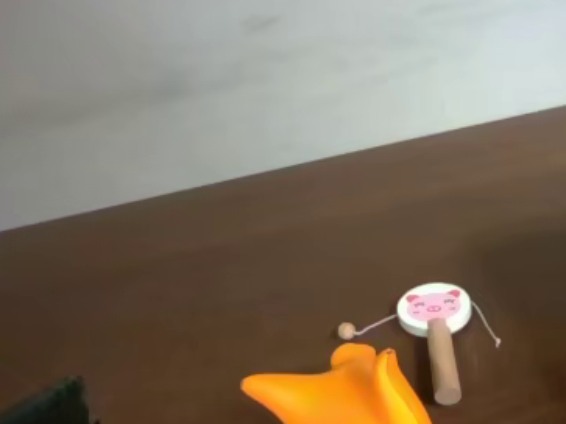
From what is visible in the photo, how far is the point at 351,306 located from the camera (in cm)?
37.7

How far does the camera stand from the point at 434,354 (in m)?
0.301

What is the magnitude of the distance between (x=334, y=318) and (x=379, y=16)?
1.154 ft

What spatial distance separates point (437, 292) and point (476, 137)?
0.283 m

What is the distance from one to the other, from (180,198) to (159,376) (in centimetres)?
30.7

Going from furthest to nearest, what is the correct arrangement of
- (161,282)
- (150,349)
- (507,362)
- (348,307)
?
(161,282), (150,349), (348,307), (507,362)

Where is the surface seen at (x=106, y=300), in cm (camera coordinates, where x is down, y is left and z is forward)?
(8.1, 16.0, 48.4)

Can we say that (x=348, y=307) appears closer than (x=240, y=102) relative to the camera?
Yes

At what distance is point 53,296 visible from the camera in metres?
0.518

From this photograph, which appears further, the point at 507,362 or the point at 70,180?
the point at 70,180

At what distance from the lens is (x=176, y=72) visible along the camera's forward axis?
23.46 inches

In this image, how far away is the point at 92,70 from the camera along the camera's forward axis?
0.602 meters

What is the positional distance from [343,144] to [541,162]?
23.4 centimetres

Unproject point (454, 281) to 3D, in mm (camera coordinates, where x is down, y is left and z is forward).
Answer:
(52, -129, 367)

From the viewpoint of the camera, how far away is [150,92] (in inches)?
23.96

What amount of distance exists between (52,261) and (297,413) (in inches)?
17.36

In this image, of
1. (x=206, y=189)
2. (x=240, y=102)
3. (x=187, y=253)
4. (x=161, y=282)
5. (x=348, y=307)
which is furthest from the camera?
(x=206, y=189)

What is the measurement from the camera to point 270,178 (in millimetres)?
625

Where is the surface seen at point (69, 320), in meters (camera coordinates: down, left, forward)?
(0.097, 0.189, 0.472)

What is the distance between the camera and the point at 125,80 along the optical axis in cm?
60.4

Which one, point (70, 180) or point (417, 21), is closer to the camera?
point (417, 21)

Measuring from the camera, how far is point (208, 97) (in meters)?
0.607

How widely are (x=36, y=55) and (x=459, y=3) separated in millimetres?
472
